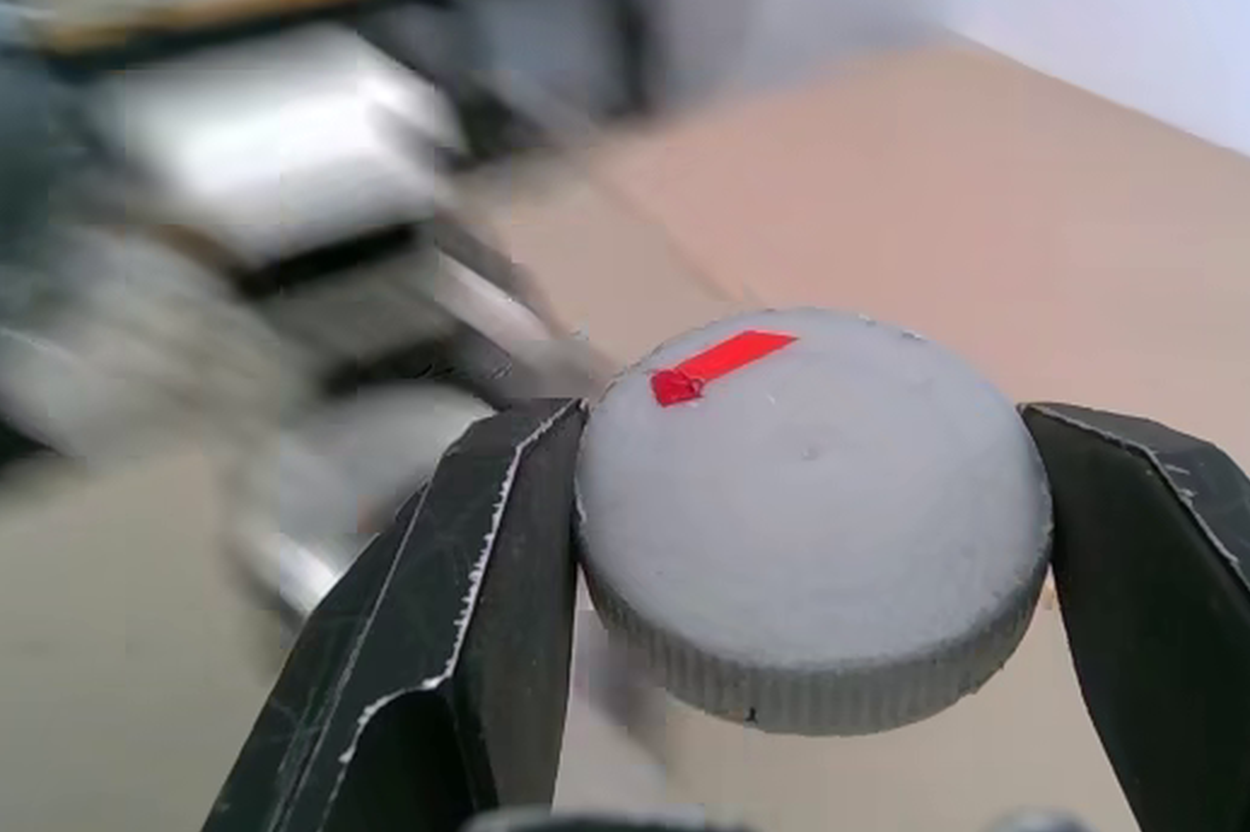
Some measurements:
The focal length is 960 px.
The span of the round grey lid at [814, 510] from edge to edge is 4.6 cm.
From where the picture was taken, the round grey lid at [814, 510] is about 9.2 cm away.
